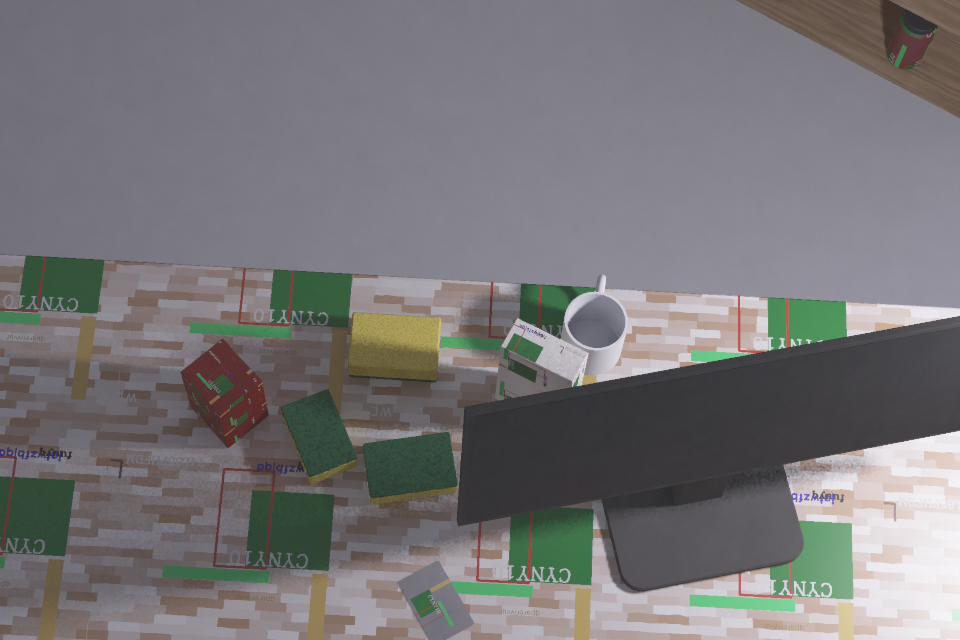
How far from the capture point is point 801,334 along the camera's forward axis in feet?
7.901

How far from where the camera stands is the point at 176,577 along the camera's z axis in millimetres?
2268

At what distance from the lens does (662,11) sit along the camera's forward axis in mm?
3512

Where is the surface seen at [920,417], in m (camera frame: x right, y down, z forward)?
(0.478, 0.106, 2.147)

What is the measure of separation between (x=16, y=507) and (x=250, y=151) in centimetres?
120.7

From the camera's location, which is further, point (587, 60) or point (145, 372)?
point (587, 60)

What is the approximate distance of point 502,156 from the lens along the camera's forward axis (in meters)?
3.391

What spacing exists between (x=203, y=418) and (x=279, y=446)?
3.74 inches

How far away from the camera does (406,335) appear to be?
2348 mm

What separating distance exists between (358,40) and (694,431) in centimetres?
162.4

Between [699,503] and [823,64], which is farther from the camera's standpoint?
[823,64]

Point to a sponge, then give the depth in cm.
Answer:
(394, 347), 234.2 cm

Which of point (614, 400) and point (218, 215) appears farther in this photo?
point (218, 215)

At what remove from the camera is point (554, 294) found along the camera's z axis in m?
2.419

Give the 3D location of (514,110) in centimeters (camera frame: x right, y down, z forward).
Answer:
(6.0, -36.3, 342.6)

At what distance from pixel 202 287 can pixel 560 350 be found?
480mm

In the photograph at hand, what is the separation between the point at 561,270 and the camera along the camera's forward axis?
130.39 inches

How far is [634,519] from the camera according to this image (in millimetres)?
2301

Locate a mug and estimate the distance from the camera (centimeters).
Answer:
(596,328), 239.9 centimeters
